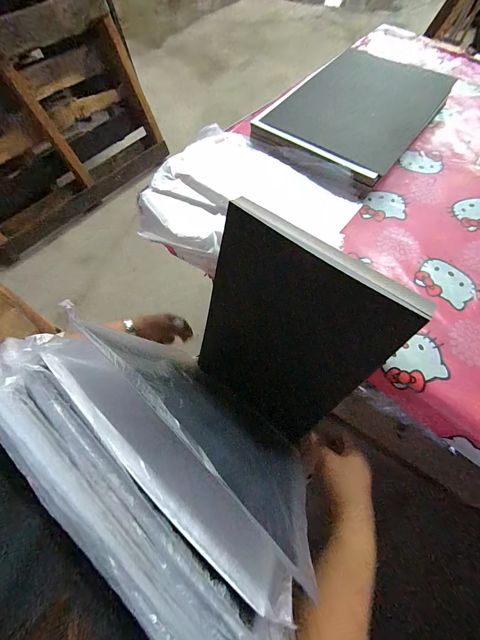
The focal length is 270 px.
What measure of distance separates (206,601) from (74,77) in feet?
6.070

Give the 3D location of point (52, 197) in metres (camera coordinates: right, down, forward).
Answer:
(-0.936, -0.615, 1.360)

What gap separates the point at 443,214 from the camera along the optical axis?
454 millimetres

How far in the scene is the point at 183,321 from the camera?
593 mm

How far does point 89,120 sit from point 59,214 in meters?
0.524

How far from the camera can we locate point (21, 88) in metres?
1.122

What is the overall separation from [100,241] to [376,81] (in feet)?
4.709

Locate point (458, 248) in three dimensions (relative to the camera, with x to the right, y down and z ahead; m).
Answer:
(0.340, -0.111, 0.423)

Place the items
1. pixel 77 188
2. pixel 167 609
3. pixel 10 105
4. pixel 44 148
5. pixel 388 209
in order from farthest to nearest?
pixel 77 188 → pixel 44 148 → pixel 10 105 → pixel 388 209 → pixel 167 609

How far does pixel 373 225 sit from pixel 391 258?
68 millimetres

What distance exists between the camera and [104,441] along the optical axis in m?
0.211

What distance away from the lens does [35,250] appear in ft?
4.576

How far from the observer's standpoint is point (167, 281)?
1290 mm

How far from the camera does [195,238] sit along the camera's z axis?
40.7 cm

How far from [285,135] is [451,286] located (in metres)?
0.374

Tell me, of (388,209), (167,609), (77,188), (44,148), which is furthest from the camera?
(77,188)

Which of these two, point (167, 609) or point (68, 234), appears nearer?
point (167, 609)

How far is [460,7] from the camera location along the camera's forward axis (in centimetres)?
137.8

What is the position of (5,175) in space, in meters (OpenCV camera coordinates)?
(-1.066, -0.655, 1.233)

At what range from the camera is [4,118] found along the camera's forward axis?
113.5 centimetres

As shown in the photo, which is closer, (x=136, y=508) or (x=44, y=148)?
(x=136, y=508)

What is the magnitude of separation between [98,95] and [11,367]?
167.9 cm
